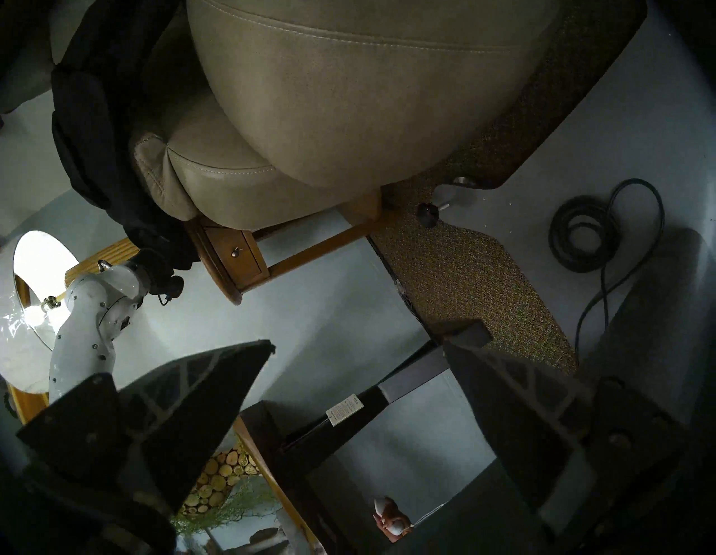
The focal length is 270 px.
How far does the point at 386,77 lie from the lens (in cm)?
19.0

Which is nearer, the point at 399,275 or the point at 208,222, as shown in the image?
the point at 208,222

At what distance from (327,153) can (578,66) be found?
17.16 inches

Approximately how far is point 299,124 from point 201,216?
48.3 centimetres

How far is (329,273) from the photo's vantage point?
47.81 inches

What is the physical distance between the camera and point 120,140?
0.875 ft

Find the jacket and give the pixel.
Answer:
(97,136)

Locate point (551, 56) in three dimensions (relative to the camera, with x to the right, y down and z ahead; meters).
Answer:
(0.323, -0.352, 0.353)

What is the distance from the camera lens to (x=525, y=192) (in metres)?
0.440

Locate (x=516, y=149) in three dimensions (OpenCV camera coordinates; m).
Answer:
(0.324, -0.245, 0.504)

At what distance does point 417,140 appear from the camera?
0.865 ft

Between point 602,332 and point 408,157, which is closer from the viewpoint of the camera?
point 408,157

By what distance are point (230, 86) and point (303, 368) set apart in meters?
1.000

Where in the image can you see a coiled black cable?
(592,232)

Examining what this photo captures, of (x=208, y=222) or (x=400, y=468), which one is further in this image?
(x=400, y=468)

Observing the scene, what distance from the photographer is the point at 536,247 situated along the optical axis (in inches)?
18.42

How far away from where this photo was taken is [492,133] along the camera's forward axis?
53.2 centimetres

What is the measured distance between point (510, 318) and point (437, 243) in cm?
31.3

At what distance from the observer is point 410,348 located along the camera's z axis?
115.8 centimetres
